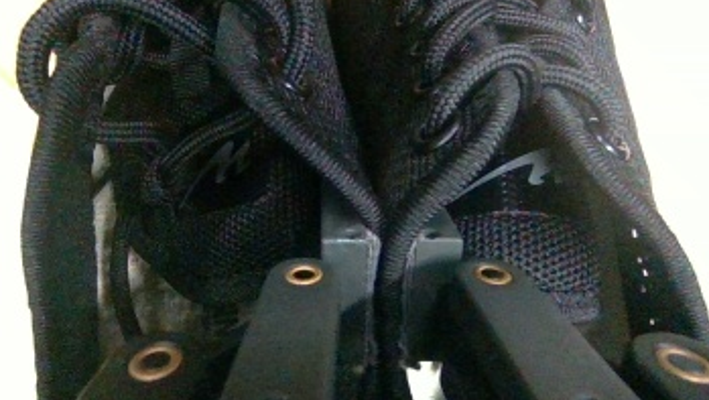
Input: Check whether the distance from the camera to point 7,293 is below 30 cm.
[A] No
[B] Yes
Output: B
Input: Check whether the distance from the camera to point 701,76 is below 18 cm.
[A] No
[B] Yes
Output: A
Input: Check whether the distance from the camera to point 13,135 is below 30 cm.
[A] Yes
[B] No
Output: A
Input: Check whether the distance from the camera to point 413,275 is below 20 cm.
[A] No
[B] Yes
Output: B
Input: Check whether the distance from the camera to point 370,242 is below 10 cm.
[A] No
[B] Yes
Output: B
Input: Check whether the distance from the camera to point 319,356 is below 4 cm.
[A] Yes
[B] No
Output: B
